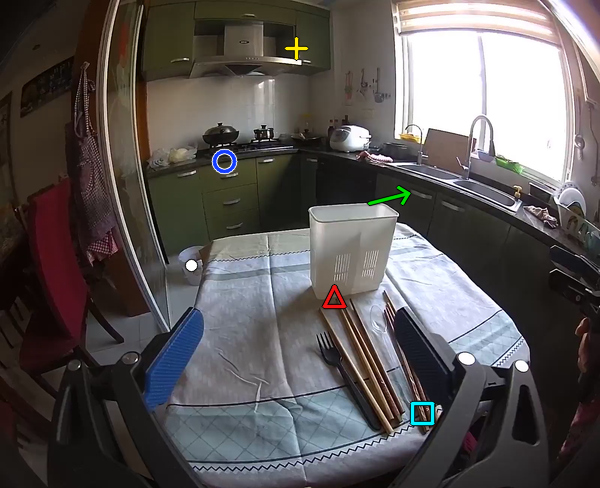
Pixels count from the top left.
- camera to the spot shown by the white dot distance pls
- 147.0 cm
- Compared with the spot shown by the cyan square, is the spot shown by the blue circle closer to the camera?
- no
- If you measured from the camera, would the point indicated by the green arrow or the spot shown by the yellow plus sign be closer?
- the point indicated by the green arrow
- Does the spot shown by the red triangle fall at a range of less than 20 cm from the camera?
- no
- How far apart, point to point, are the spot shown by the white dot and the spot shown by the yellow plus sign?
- 209.3 cm
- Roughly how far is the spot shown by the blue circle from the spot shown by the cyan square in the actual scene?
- 183.3 cm
